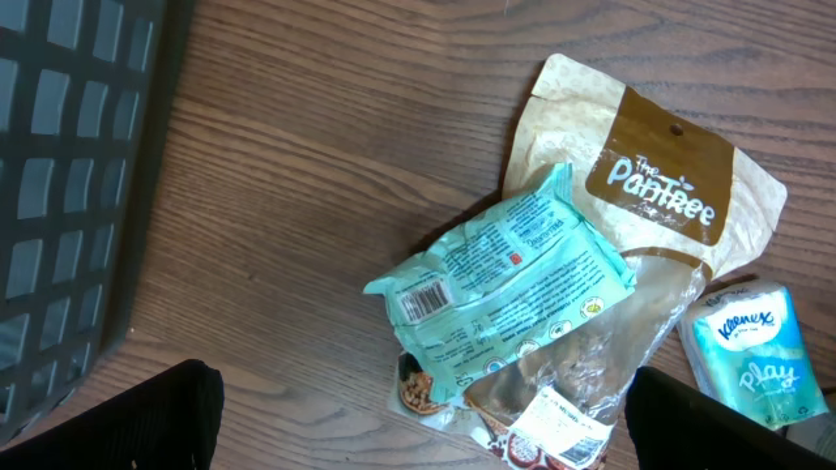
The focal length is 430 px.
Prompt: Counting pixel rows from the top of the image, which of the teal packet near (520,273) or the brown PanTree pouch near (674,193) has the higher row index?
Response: the teal packet

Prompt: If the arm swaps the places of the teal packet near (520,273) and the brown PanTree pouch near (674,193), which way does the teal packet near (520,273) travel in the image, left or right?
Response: right

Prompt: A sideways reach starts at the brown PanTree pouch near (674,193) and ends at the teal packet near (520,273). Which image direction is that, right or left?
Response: left

